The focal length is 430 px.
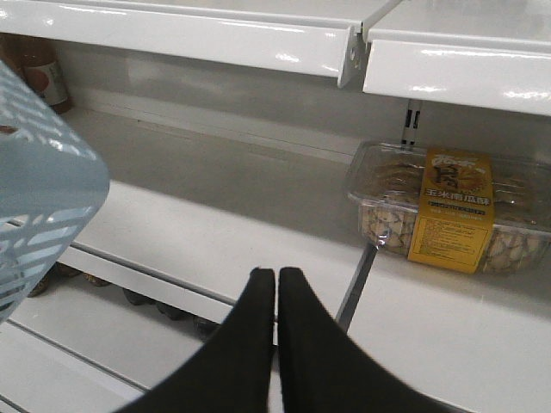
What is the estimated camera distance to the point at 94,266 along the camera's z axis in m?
0.543

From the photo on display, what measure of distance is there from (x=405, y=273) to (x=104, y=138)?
0.615 metres

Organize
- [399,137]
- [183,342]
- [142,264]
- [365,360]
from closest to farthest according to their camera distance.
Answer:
[365,360] → [142,264] → [399,137] → [183,342]

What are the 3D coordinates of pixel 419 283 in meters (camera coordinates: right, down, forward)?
(0.160, 0.102, 0.480)

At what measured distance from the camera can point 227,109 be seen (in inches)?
29.96

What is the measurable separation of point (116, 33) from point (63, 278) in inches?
28.37

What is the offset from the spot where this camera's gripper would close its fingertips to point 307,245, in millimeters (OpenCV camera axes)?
(39, 37, 421)

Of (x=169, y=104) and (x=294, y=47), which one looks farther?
(x=169, y=104)

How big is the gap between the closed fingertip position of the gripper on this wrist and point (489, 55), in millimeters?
170

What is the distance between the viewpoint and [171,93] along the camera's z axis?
2.610 feet

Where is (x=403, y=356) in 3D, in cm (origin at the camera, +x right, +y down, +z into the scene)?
(11.9, 15.4, 40.3)

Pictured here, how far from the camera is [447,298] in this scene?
461 mm

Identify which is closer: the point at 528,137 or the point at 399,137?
the point at 528,137

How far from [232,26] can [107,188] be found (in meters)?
0.140

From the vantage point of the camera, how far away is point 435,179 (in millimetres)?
486

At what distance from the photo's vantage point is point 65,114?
92.1cm

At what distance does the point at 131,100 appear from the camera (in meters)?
0.855

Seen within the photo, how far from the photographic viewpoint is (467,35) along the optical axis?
22.0cm

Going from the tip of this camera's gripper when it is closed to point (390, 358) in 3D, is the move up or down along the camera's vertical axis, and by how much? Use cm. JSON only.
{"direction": "down", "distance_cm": 12.5}

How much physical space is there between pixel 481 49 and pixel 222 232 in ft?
1.363

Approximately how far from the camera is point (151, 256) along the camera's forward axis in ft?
1.743

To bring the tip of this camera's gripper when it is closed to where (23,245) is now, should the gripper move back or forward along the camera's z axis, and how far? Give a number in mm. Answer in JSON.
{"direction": "forward", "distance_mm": 74}

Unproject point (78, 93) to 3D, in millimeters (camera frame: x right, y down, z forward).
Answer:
(-422, -213, 913)

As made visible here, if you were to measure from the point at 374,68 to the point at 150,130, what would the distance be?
68.8 cm

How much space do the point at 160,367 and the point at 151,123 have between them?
46.5 centimetres

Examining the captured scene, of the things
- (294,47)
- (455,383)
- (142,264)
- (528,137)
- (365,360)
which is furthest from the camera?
(528,137)

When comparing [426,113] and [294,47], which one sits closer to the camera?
[294,47]
